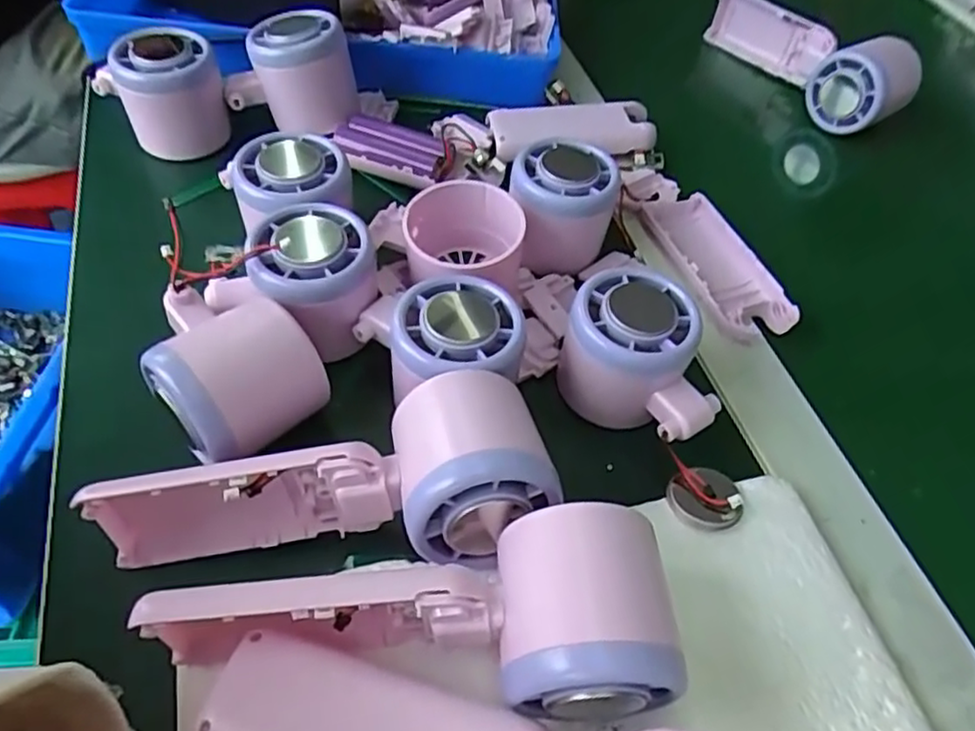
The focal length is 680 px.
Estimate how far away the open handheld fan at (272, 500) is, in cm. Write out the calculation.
Endpoints: (117, 567), (538, 433)
Physical size ≈ 16.7 cm
Size in pixels = √((538 − 117)² + (567 − 433)²) = 442 px
Depth = focal length × physical size / size in pixels = 680 × 16.7 / 442 = 25.7 cm
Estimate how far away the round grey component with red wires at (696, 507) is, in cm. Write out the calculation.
Endpoints: (666, 499), (742, 499)
Physical size ≈ 3.1 cm
Size in pixels = 742 − 666 = 76 px
Depth = focal length × physical size / size in pixels = 680 × 3.1 / 76 = 27.7 cm
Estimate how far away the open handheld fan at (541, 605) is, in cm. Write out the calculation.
Endpoints: (140, 633), (651, 524)
Physical size ≈ 16.7 cm
Size in pixels = √((651 − 140)² + (633 − 524)²) = 522 px
Depth = focal length × physical size / size in pixels = 680 × 16.7 / 522 = 21.8 cm
